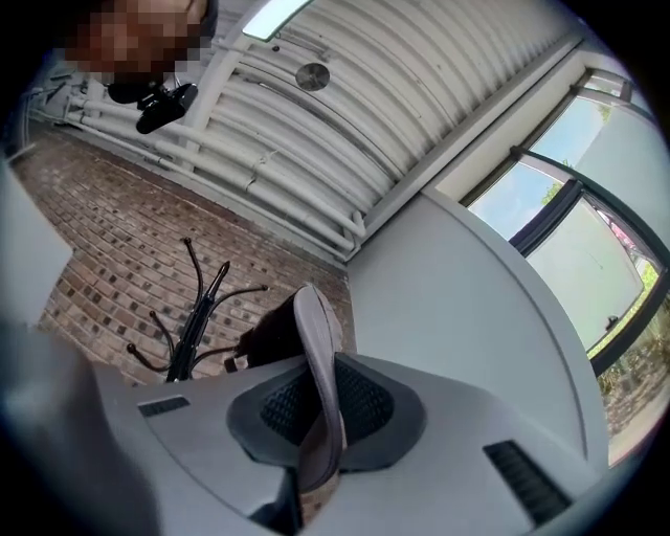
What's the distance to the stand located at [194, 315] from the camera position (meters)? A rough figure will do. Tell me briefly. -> The distance between the lens and the stand located at [194, 315] is 0.35 meters.
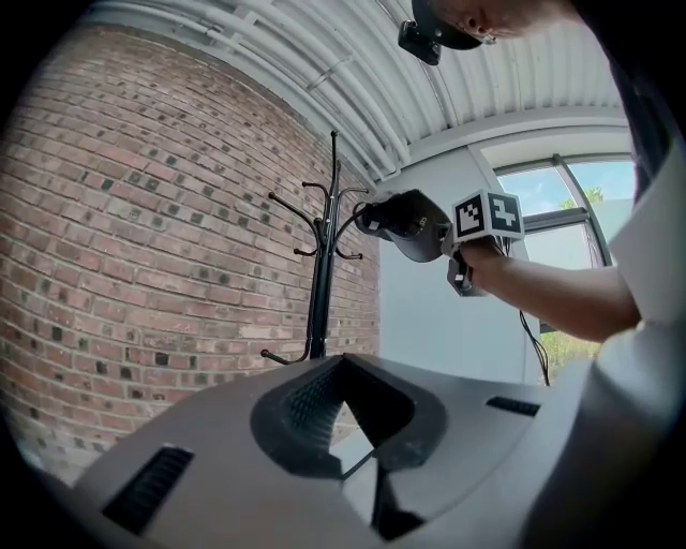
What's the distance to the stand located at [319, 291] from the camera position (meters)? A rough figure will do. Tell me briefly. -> The distance between the lens and the stand located at [319, 291] is 0.44 meters.
